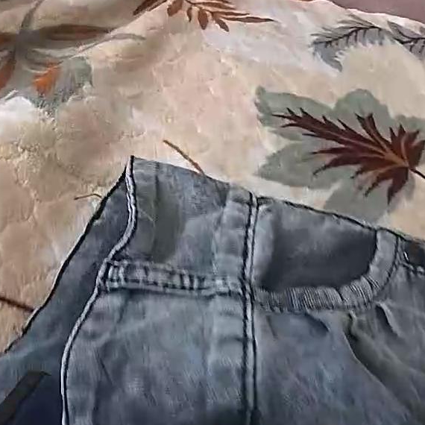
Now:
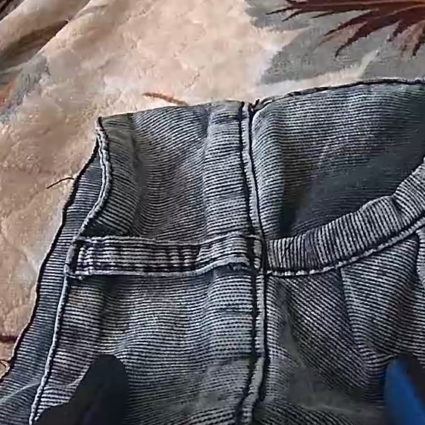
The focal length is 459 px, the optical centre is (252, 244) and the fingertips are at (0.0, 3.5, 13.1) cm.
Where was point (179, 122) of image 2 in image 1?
[202, 187]
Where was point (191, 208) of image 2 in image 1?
[200, 251]
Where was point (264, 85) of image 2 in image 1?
[260, 178]
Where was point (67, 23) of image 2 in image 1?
[105, 35]
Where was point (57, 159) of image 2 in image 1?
[88, 169]
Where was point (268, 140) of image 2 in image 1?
[267, 228]
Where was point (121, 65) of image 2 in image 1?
[148, 103]
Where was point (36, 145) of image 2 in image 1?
[73, 147]
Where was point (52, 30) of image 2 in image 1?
[87, 31]
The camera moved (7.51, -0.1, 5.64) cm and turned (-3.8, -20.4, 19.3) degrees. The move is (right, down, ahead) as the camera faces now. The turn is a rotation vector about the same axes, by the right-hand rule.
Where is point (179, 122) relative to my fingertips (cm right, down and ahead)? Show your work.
In image 1: (202, 187)
Lens distortion: small
With the camera's turn undone = (202, 187) rotated by (3.8, 20.4, -19.3) degrees = (343, 147)
Shift in x = 343 - 179 = 164 px
Pixels from centre = 343 - 252 = 91 px
Depth = (focal length · move right - pixels from centre · move ahead) / shift = (459 · 7.51 - 91 · 5.64) / 164 = (3447.09 - 513.24) / 164 = 2933.85 / 164 = 17.9 cm
Right of the camera ≈ -2.9 cm
Down from the camera ≈ -4.9 cm
From the fingertips = (right, down, depth) - fingertips = (-2.9, -4.9, 17.9) - (0.0, 3.5, 13.1) = (-2.9, -8.4, 4.8) cm
Between the fingers? no
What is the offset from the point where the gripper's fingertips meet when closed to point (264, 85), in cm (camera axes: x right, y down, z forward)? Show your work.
In image 1: (260, 178)
Lens distortion: small
With the camera's turn undone = (260, 178) rotated by (3.8, 20.4, -19.3) degrees = (399, 114)
Shift in x = 399 - 264 = 135 px
Pixels from centre = 399 - 252 = 147 px
Depth = (focal length · move right - pixels from centre · move ahead) / shift = (459 · 7.51 - 147 · 5.64) / 135 = (3447.09 - 829.08) / 135 = 2618.01 / 135 = 19.4 cm
Right of the camera ≈ 0.5 cm
Down from the camera ≈ -7.0 cm
From the fingertips = (right, down, depth) - fingertips = (0.5, -7.0, 19.4) - (0.0, 3.5, 13.1) = (0.5, -10.5, 6.3) cm
Between the fingers? no
